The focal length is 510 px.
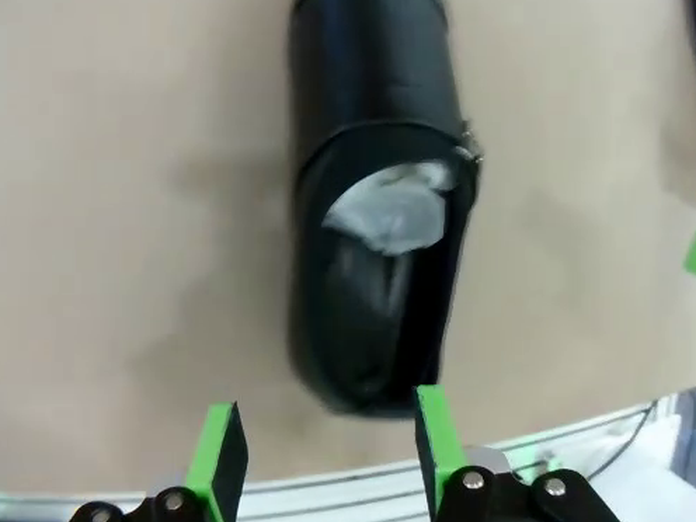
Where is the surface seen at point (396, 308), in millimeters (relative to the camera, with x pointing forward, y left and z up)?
(218, -21, -20)

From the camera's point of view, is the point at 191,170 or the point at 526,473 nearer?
the point at 191,170

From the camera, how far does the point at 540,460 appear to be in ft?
1.691

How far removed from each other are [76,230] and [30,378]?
88 mm

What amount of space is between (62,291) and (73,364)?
0.135 ft

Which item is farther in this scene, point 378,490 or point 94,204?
point 378,490

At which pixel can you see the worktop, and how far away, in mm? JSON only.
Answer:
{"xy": [56, 146], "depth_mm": 231}

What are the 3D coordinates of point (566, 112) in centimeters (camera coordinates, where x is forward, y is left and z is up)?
(31.2, -14.7, 10.0)

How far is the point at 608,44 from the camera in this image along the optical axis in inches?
12.46

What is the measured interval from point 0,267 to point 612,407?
0.438 meters

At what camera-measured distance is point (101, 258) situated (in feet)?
0.805

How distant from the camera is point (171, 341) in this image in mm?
261

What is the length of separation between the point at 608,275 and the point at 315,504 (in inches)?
13.06

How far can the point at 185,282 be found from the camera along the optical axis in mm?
260

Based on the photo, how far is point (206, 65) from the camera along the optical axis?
9.75 inches

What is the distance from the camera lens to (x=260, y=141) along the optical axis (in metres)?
0.261

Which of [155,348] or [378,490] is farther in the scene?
[378,490]

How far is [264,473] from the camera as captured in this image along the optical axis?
286 millimetres
